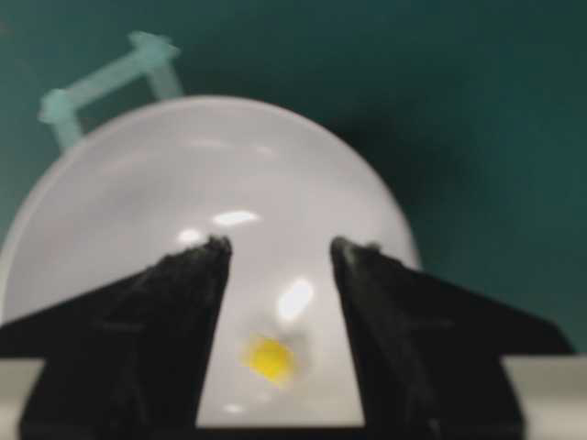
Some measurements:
Can you estimate how wide the block actually is, in cm? Format: JSON

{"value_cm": 2.4}

the depth at the bowl, in cm? Format: JSON

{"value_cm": 25.1}

